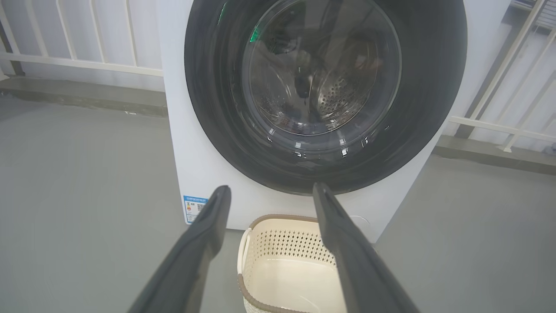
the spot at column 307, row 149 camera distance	47.0 centimetres
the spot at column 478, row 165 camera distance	115.0 centimetres
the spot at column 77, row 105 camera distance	116.9 centimetres
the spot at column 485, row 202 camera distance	87.1 centimetres
